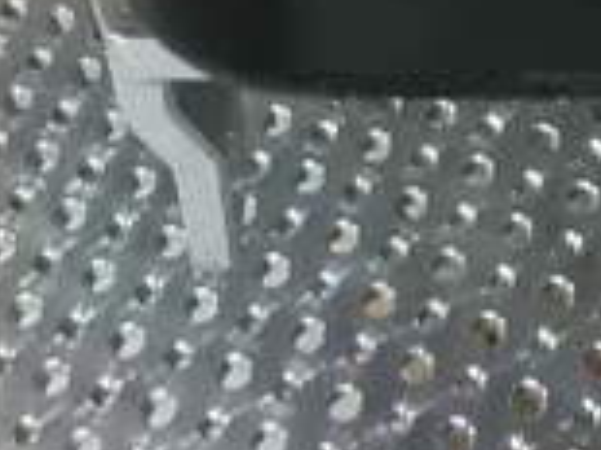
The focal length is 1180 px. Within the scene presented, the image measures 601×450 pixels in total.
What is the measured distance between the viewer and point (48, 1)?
343 mm

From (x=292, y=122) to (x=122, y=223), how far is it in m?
0.053

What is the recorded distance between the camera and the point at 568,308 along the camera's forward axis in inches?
11.42

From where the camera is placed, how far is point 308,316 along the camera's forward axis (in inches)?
11.62

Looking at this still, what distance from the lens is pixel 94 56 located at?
0.334 meters

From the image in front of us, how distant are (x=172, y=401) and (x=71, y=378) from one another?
0.026m

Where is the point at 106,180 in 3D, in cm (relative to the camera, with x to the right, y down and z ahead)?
(-5.2, -1.2, 31.6)

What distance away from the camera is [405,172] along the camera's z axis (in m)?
0.310

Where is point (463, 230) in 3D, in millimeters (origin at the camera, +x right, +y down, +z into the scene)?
(42, 2, 301)

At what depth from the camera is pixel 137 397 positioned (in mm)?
290

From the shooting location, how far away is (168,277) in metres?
0.303

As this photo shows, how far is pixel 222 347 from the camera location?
0.964 ft

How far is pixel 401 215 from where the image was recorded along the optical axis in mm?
305

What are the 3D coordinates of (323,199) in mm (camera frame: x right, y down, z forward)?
(6, -7, 308)
